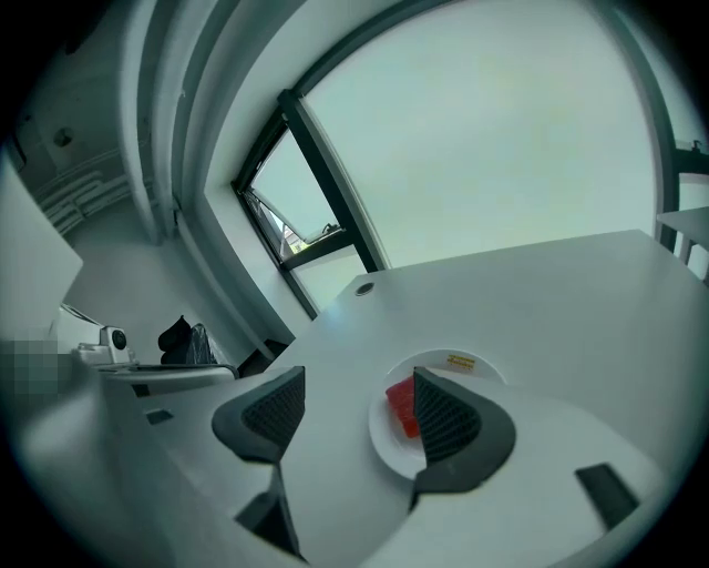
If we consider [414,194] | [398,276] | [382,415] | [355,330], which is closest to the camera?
[382,415]

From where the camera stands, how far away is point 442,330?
233 mm

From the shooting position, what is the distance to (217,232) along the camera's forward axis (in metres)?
1.142

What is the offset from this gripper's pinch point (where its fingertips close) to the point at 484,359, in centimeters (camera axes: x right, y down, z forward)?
(15.6, 3.3, 4.7)

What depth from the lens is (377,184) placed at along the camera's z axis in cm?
68.6

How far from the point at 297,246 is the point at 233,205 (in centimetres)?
63.9

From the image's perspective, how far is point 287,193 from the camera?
101.6 centimetres

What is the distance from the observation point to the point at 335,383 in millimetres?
238

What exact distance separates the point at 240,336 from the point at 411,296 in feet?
7.527

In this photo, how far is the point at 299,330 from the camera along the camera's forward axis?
4.839 ft

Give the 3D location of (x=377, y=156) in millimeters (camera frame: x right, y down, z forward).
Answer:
(96, -545, 611)

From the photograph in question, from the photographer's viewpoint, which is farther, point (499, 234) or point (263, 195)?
point (263, 195)

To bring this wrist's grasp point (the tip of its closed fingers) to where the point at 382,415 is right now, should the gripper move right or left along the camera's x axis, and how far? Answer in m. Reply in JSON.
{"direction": "right", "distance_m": 0.039}

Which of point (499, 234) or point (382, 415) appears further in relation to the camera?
point (499, 234)

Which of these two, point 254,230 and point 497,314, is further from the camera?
point 254,230

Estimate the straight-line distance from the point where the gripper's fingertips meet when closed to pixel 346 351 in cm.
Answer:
20.1

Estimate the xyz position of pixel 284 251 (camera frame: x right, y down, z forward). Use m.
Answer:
(-0.615, -0.291, 1.383)

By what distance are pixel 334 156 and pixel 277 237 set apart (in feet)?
2.937

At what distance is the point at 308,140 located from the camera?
637 mm

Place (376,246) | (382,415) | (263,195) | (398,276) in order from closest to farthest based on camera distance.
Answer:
(382,415) → (398,276) → (376,246) → (263,195)

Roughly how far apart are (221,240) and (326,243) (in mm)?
1007

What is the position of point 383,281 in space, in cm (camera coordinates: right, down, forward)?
(8.5, -1.0, 48.1)

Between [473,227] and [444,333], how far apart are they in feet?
1.890

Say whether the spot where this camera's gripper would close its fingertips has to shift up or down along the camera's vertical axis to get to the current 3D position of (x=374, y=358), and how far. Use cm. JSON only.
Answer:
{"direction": "down", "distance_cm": 6.3}

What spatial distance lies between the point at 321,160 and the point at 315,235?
1.705 feet

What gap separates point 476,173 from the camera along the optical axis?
0.459m

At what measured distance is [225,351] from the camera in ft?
5.672
